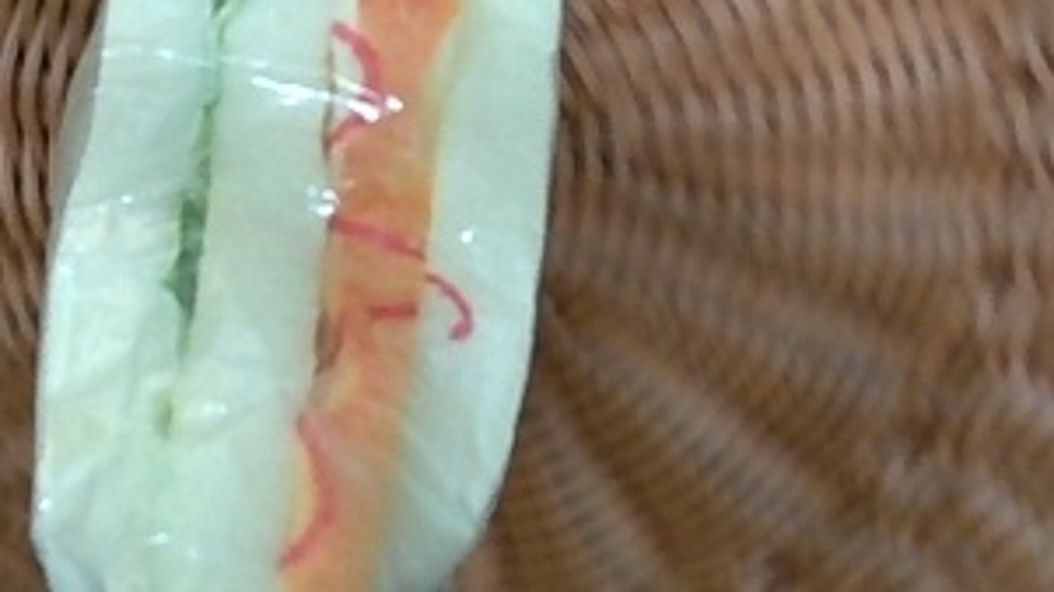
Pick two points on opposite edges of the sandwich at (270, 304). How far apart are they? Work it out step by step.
Physical size ~ 5.0 cm
Edges: (50, 282), (534, 332)
Size in the image = sqrt((534 - 50)**2 + (332 - 282)**2) = 487 px
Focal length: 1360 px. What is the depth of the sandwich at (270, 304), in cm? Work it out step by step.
Distance = focal length * physical size / size in the image = 1360 * 5.0 / 487 = 14.0 cm
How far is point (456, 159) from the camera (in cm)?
14.5
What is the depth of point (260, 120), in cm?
14.5
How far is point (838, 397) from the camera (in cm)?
24.9
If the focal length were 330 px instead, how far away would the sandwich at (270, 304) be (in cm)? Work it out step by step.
Distance = focal length * physical size / size in the image = 330 * 5.0 / 487 = 3.4 cm
